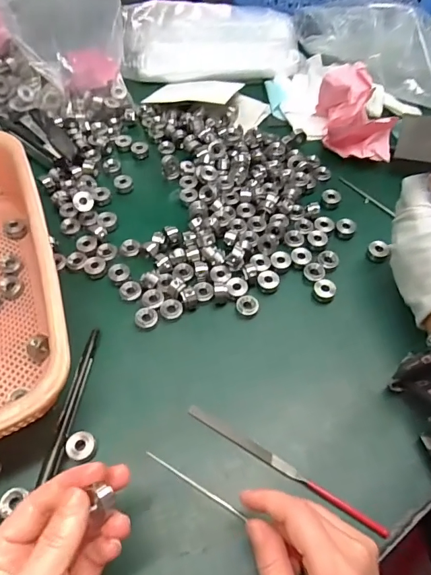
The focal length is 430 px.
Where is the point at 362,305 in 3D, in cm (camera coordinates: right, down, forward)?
(13.0, 1.6, 38.0)

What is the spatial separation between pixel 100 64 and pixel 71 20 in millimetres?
50

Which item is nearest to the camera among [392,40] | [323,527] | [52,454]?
[323,527]

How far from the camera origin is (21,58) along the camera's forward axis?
0.491 m

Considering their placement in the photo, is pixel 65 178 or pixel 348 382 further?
pixel 65 178

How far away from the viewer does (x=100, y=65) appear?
0.501 metres

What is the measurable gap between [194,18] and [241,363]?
1.593ft

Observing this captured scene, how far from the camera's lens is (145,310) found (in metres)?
0.373

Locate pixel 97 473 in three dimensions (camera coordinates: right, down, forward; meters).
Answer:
(-0.064, 0.101, 0.233)

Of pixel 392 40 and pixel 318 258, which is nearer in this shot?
pixel 318 258

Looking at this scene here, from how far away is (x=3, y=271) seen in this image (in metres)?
0.393

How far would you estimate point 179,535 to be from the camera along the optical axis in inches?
11.25

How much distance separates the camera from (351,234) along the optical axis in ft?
1.396

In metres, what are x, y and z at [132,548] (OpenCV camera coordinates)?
(-0.055, 0.171, 0.283)

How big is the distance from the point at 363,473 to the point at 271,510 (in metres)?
0.098

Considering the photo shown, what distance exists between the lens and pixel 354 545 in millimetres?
237

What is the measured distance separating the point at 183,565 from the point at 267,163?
1.242 feet

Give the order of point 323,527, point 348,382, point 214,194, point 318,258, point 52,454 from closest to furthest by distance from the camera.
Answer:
point 323,527, point 52,454, point 348,382, point 318,258, point 214,194

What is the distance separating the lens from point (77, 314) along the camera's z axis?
375 millimetres

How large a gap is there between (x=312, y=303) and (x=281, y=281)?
0.037 m

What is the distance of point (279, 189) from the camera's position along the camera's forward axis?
1.498 ft

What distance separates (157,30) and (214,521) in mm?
583

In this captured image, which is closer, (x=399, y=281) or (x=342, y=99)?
(x=399, y=281)
